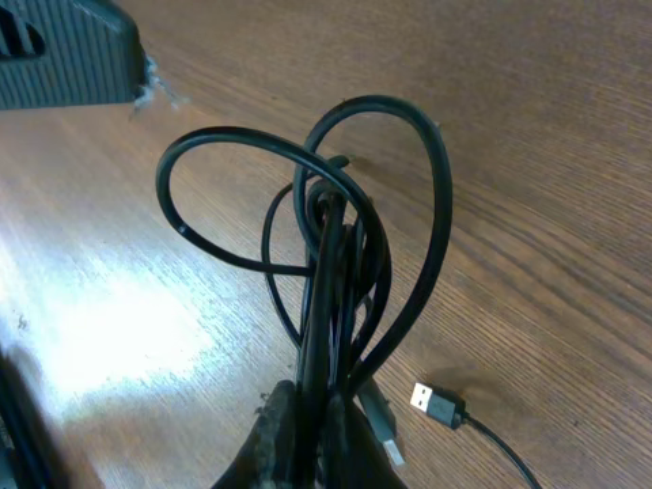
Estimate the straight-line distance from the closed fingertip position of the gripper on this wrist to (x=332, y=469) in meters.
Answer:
0.03

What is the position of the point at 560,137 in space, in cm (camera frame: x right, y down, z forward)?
(12.0, -5.4, 22.5)

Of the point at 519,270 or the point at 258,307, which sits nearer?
the point at 519,270

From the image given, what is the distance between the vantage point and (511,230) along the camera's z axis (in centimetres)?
22.6

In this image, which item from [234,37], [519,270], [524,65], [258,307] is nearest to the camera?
[519,270]

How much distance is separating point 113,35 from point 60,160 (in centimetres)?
46.5

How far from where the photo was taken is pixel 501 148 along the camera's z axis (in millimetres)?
239

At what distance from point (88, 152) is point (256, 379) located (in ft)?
1.00

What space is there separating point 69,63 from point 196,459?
0.910 ft

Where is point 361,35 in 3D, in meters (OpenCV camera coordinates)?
(0.025, -0.144, 0.303)

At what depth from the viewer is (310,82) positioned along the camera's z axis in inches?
12.41

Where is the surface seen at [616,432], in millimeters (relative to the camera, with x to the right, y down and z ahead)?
(123, 80, 187)

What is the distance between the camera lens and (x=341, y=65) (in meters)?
0.31

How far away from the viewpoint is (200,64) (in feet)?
1.25

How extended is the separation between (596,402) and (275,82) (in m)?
0.28

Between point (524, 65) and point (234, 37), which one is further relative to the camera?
point (234, 37)

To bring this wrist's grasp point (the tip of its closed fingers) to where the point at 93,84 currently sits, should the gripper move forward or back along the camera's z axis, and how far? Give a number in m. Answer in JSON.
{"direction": "back", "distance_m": 0.020}

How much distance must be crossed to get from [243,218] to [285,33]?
149 mm

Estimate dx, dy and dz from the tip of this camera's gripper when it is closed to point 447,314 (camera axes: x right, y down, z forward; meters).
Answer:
(0.065, 0.002, 0.137)

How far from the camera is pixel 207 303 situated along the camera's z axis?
314mm

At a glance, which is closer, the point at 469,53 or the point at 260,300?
the point at 469,53

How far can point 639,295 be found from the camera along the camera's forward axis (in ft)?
0.64

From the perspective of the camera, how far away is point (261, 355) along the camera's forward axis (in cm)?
28.1

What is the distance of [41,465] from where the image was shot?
354 millimetres

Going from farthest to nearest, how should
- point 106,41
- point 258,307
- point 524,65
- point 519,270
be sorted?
point 258,307
point 524,65
point 519,270
point 106,41

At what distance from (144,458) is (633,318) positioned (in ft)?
1.02

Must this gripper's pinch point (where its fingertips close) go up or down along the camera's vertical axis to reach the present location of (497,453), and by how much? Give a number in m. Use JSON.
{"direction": "down", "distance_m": 0.063}
